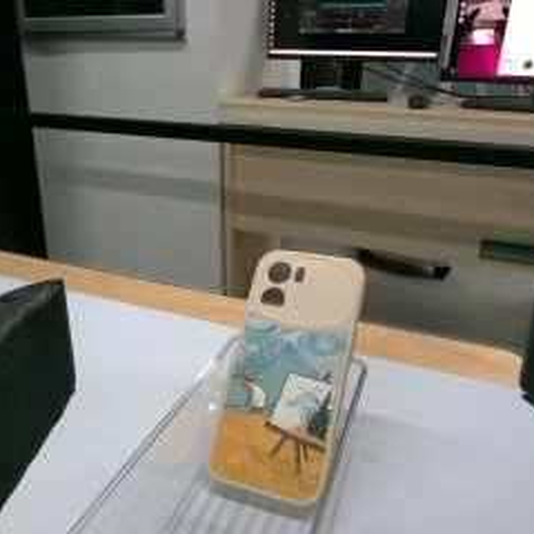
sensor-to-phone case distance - 32.0 centimeters.
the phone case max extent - 16.4 centimeters.
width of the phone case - 7.8 centimeters.
